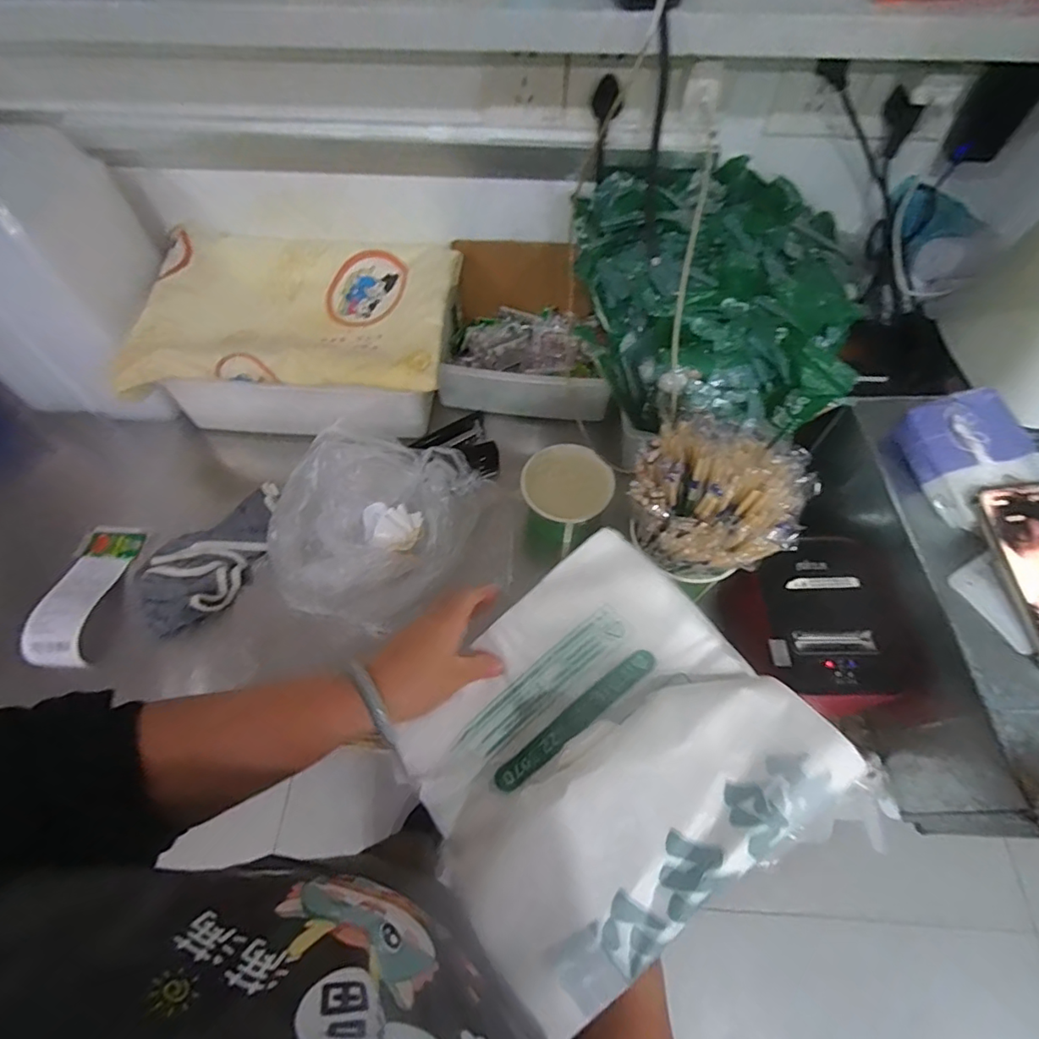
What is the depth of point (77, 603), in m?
0.578
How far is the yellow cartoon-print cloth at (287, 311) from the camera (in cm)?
66.2
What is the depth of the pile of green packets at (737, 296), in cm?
57.4
